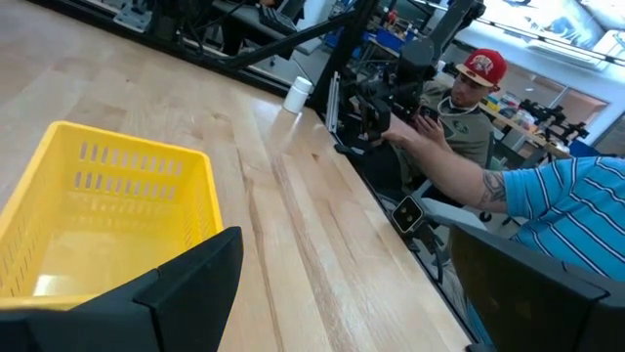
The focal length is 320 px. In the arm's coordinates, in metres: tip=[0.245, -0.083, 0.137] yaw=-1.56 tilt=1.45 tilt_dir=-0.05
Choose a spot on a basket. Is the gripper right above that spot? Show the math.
Basket: at (111, 208)
Spot straight below the gripper: below the picture
Offset right in the picture ≈ -0.127 m
Offset up in the picture ≈ 0.131 m
Picture right, in the arm's axes = (cos(yaw), sin(yaw)) = (cos(-1.56), sin(-1.56)) = (0.011, -1.000)
Picture up, in the arm's axes = (-sin(yaw), cos(yaw)) = (1.000, 0.011)
Move = offset right × picture right + offset up × picture up = -0.127 × (0.011, -1.000) + 0.131 × (1.000, 0.011) = (0.130, 0.128) m
Goal = tip + move = (0.245, -0.083) + (0.130, 0.128) = (0.375, 0.045) m
Length of the move = √(0.130² + 0.128²) = 0.182 m
Lined up (within 0.02 m)? 0.182 ≥ 0.02, so no
